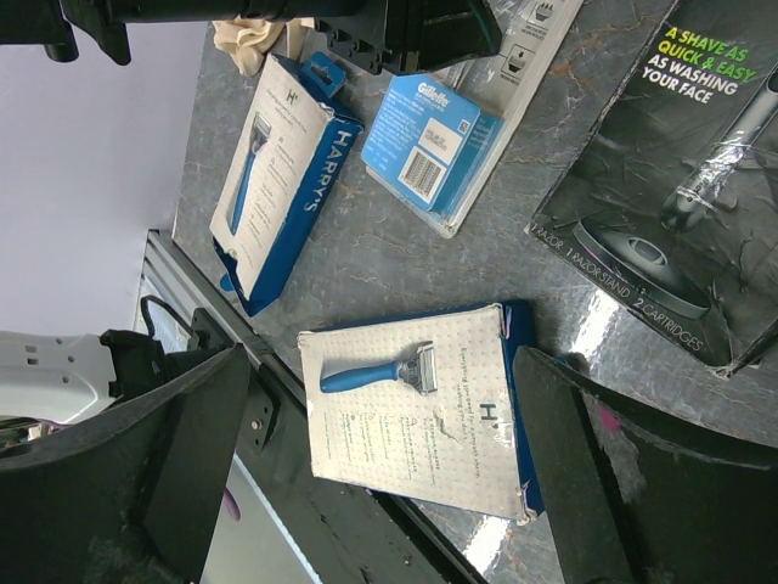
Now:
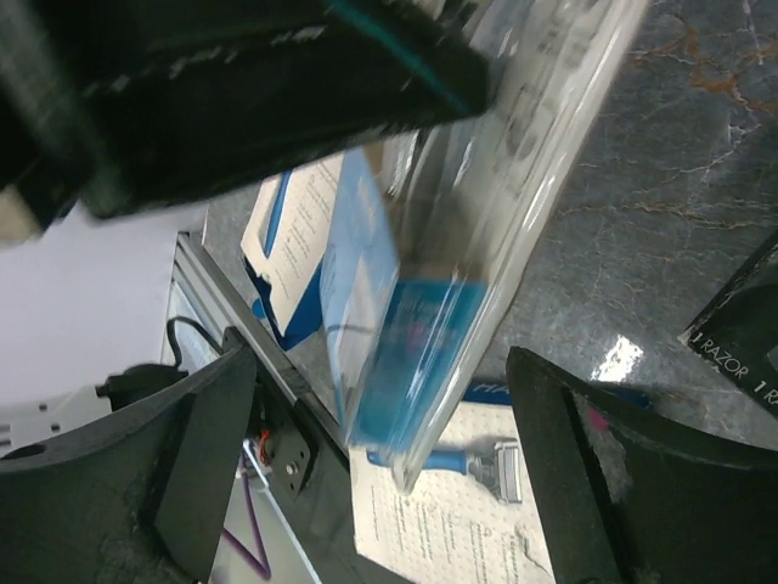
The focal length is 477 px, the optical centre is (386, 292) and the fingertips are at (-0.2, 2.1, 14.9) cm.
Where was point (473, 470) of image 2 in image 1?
[402, 374]
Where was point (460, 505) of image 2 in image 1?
[393, 406]
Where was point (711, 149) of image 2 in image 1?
[558, 113]
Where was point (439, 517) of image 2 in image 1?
[378, 421]
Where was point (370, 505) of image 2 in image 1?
[323, 430]
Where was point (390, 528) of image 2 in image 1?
[340, 444]
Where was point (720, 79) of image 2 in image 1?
[561, 65]
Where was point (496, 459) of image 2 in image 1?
[418, 360]
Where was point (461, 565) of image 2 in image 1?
[395, 457]
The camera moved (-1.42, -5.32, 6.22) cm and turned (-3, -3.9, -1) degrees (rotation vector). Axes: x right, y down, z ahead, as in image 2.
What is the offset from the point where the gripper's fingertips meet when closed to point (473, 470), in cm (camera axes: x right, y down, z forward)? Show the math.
Same point in image 1: (402, 374)
Lens distortion: small
Without the rotation = (402, 374) rotated by (3, 3.9, 1) degrees = (433, 349)
Shift in y = 349 - 470 = -121 px
Pixels from centre = 349 - 292 = 57 px
Depth = (focal length * move down - pixels from centre * move ahead) / shift = (477 * (-5.32) - 57 * 6.22) / (-121) = (-2537.64 - 354.54) / (-121) = -2892.18 / (-121) = 23.9 cm
Right of the camera = (x - centre x) * depth / focal length = (473 - 386) * 23.9 / 477 = 4.4 cm
Down from the camera = (y - centre y) * depth / focal length = (470 - 292) * 23.9 / 477 = 8.9 cm
From the fingertips = (right, down, depth) - fingertips = (4.4, 8.9, 23.9) - (-0.2, 2.1, 14.9) = (4.6, 6.8, 9.0) cm
Between the fingers? no
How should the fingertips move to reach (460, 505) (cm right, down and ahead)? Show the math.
Same point in image 1: (393, 406)
Lens distortion: small
Without the rotation = (393, 406) rotated by (3, 3.9, 1) degrees = (424, 381)
Shift in y = 381 - 505 = -124 px
Pixels from centre = 381 - 292 = 89 px
Depth = (focal length * move down - pixels from centre * move ahead) / shift = (477 * (-5.32) - 89 * 6.22) / (-124) = (-2537.64 - 553.58) / (-124) = -3091.22 / (-124) = 24.9 cm
Right of the camera = (x - centre x) * depth / focal length = (460 - 386) * 24.9 / 477 = 3.9 cm
Down from the camera = (y - centre y) * depth / focal length = (505 - 292) * 24.9 / 477 = 11.1 cm
From the fingertips = (right, down, depth) - fingertips = (3.9, 11.1, 24.9) - (-0.2, 2.1, 14.9) = (4.1, 9.0, 10.0) cm
Between the fingers? no
